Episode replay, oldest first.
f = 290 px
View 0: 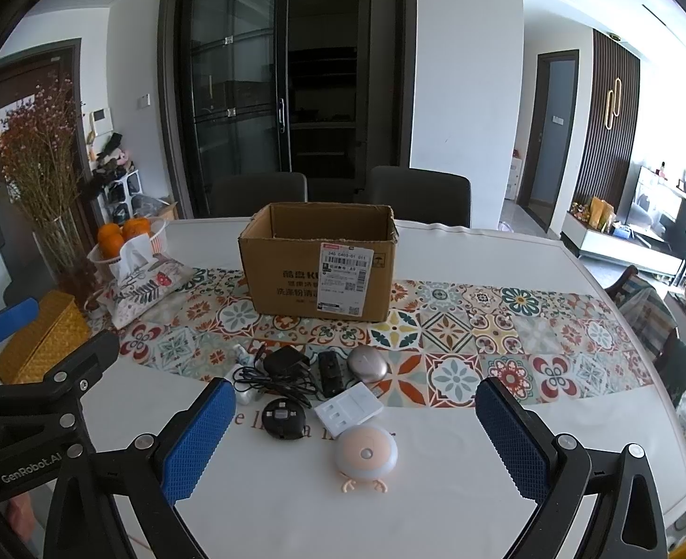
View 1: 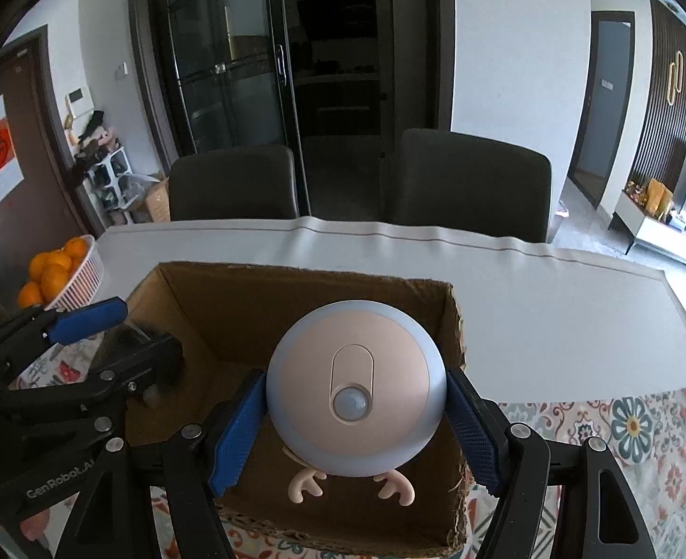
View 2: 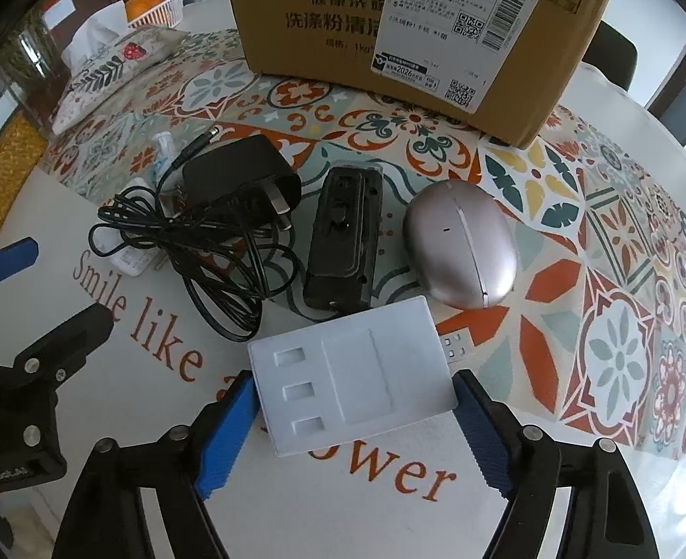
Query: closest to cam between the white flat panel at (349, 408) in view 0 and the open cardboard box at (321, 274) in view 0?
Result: The white flat panel
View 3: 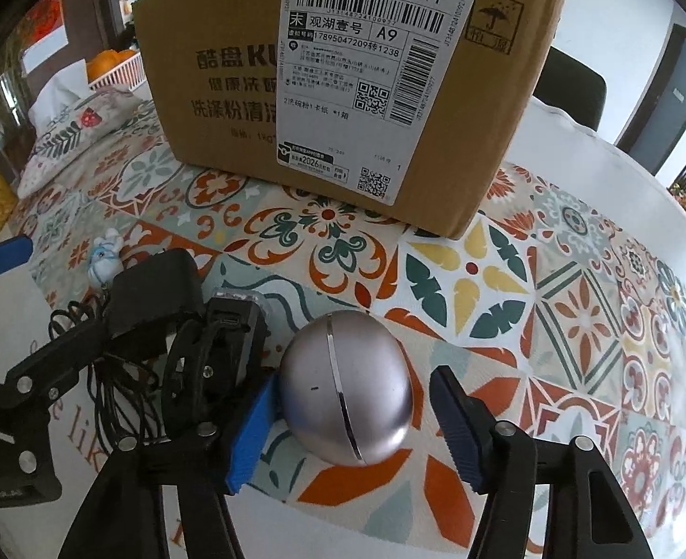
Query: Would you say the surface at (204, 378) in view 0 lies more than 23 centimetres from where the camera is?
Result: Yes
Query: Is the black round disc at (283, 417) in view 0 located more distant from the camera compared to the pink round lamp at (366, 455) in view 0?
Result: Yes
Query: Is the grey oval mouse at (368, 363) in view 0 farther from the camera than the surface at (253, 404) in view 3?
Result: Yes
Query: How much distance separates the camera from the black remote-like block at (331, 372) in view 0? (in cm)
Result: 37.1 centimetres
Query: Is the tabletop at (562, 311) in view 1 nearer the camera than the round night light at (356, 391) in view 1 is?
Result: No
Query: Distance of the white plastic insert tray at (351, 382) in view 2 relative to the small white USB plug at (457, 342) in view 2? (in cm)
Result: 5.4 centimetres
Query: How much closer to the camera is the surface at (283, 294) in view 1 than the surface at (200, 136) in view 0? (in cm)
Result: 139.6 centimetres
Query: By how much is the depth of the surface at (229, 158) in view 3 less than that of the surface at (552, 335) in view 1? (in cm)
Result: 12.0 centimetres
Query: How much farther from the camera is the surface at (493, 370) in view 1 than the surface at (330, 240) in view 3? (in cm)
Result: 11.1 centimetres
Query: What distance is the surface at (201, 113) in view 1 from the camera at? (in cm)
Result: 127.3 centimetres
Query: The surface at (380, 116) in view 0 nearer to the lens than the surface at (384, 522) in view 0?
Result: No
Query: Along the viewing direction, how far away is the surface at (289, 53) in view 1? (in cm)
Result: 101.0 centimetres
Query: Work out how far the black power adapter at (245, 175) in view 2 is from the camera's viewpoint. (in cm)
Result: 12.3 centimetres
